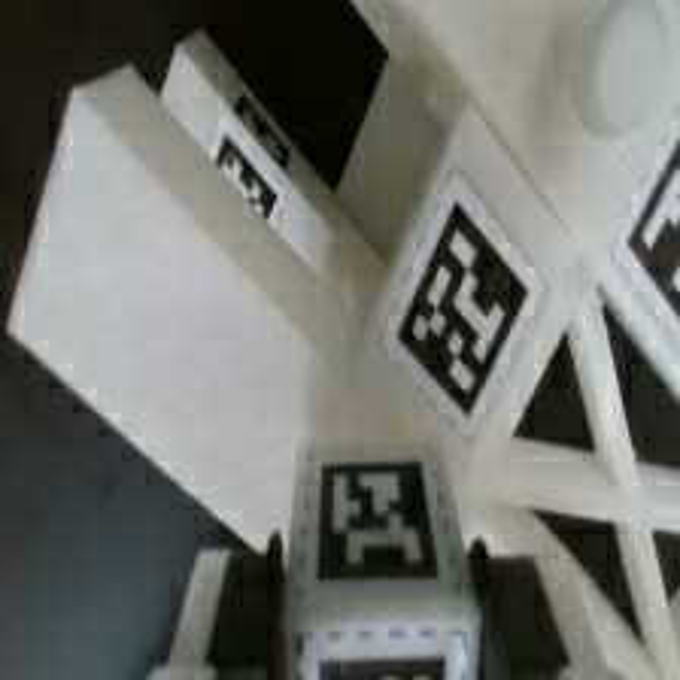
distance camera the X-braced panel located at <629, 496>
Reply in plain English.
Estimated at 12.5 cm.
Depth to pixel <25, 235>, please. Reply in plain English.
Looks like 18.9 cm.
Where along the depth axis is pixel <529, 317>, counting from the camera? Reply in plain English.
Estimated at 10.1 cm.
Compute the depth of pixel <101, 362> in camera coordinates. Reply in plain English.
About 9.6 cm.
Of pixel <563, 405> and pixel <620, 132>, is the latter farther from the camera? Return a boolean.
false
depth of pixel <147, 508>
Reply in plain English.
Maybe 21.6 cm.
